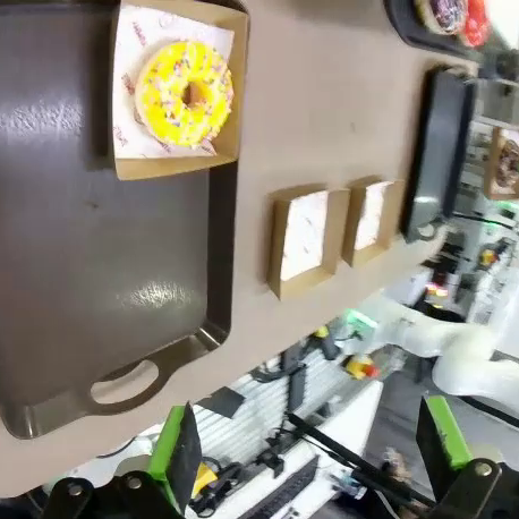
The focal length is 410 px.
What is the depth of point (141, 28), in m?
0.27
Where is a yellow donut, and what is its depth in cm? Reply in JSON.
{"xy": [185, 93], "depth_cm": 30.6}
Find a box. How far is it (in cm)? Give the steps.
Location: (286, 288)
Endpoints: (304, 292), (312, 185)
Size in the image = sqrt((312 - 304)**2 + (292 - 185)**2) = 107 px
Actual size ~ 15.3 cm
Distance = focal length * actual size / size in the image = 410 * 15.3 / 107 = 58.6 cm
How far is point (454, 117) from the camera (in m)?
0.87
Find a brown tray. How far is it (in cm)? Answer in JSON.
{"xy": [84, 280], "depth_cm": 33.5}
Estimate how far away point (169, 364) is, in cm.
44.3
